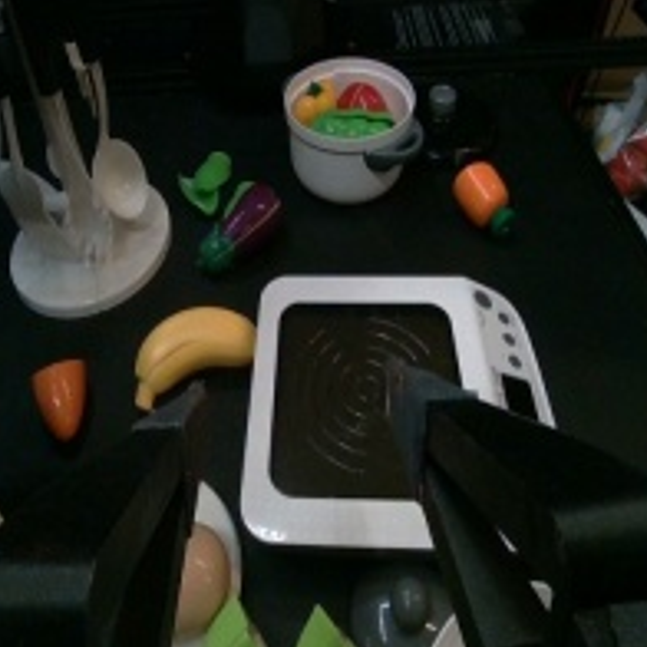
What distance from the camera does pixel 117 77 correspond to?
0.573 m

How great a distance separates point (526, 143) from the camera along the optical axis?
0.505m

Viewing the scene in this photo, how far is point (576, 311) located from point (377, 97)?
0.705 ft

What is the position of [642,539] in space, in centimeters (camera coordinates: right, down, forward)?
(4.5, 2.3, 7.6)

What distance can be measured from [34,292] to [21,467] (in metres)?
0.117

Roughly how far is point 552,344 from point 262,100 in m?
0.349

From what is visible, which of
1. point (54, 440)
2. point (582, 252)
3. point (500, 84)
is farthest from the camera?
point (500, 84)

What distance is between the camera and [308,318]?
0.344 m

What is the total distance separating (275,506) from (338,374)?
0.252 ft

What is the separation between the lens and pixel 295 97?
0.464 meters

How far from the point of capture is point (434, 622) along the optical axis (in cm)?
25.2

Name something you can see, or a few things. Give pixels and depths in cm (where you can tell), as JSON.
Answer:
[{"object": "banana", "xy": [179, 351], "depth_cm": 34.0}, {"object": "white scale", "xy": [387, 394]}]

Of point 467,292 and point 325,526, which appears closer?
point 325,526

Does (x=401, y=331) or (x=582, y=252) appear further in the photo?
(x=582, y=252)

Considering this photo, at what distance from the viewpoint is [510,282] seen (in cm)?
40.5

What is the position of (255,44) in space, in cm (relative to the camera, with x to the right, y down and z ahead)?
(-7.2, -22.3, 54.2)

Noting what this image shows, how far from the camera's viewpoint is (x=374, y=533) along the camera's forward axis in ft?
0.867

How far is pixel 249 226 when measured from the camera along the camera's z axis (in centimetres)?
40.7
